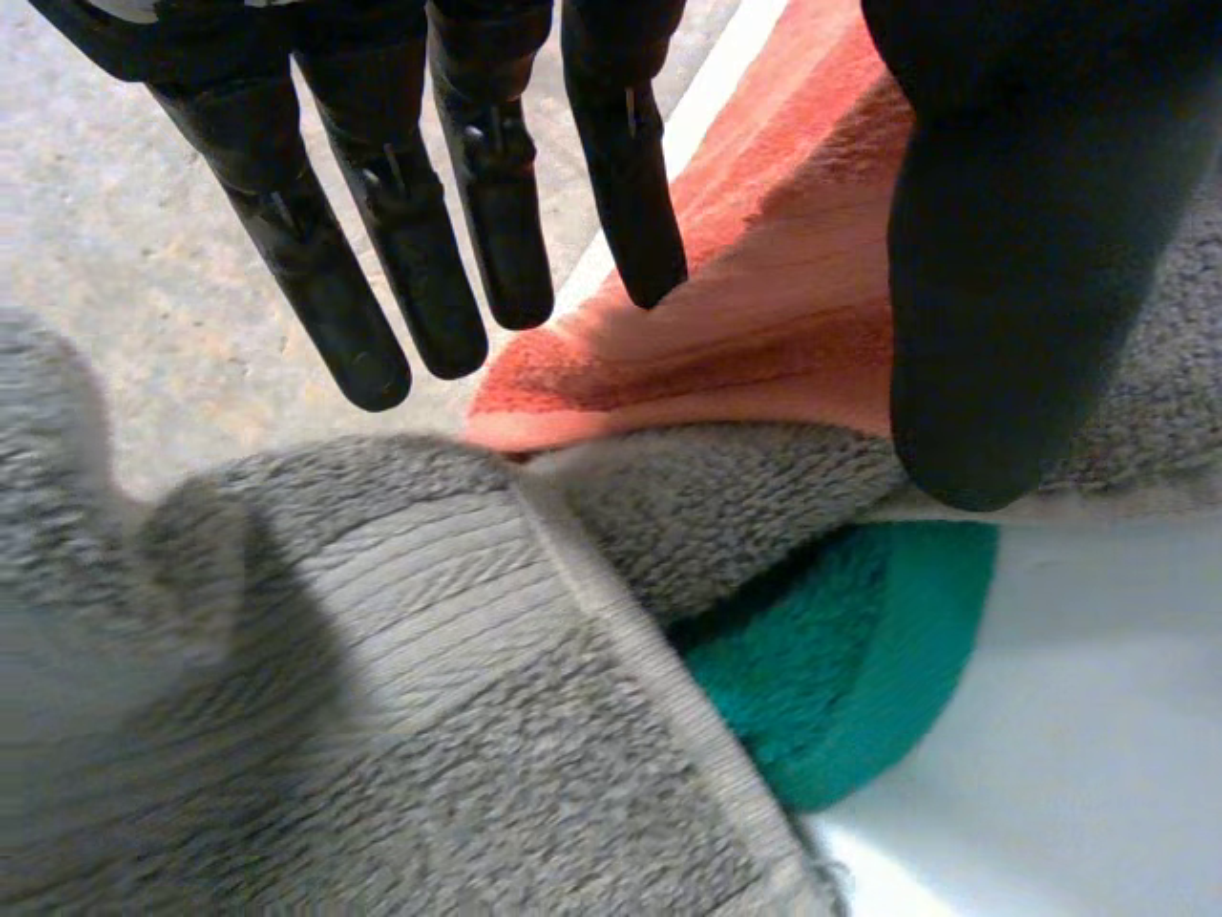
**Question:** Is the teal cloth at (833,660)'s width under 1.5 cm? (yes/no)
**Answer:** No

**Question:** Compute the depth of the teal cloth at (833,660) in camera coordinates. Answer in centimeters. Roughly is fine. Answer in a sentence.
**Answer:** The teal cloth at (833,660) sits 12 cm from the camera.

